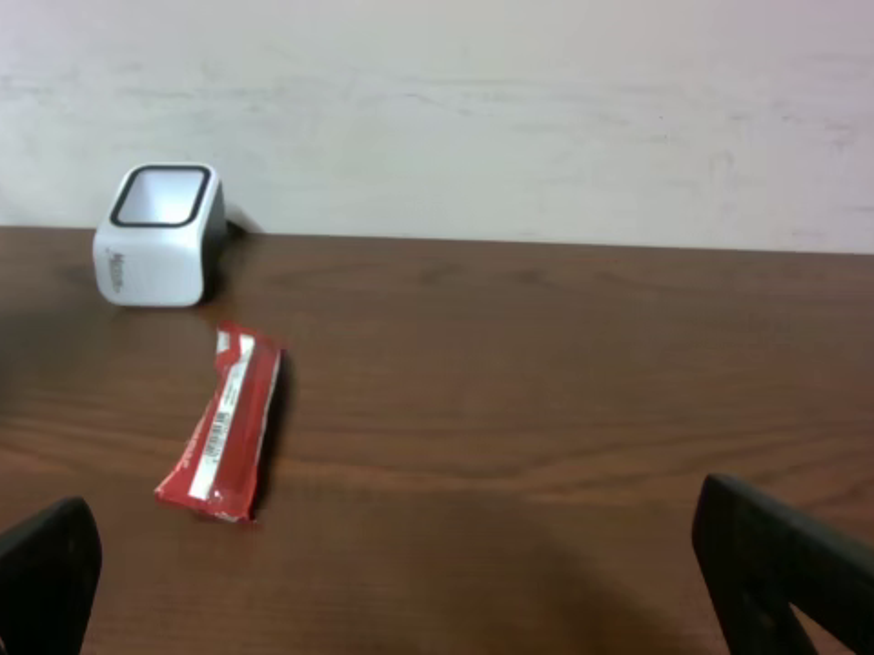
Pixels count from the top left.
is the package at pixel (208, 484) more right than the gripper fingers
Return a boolean.
False
Looking at this photo, what's the depth of the package at pixel (208, 484), in cm?
Approximately 28.8 centimetres.
